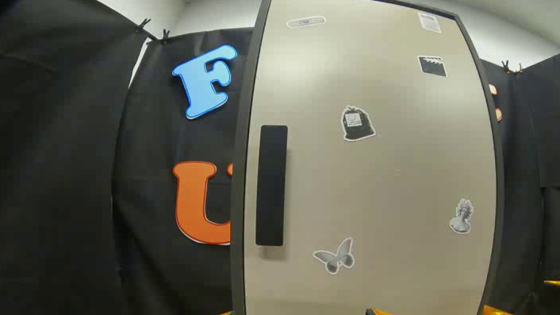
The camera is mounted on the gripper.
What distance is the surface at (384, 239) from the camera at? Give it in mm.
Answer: 260 mm
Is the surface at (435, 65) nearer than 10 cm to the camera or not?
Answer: No
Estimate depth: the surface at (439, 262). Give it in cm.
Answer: 24.5 cm
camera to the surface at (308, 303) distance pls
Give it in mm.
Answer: 251 mm
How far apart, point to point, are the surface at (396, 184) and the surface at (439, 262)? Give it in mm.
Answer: 129 mm
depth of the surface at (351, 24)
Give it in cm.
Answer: 33.7 cm
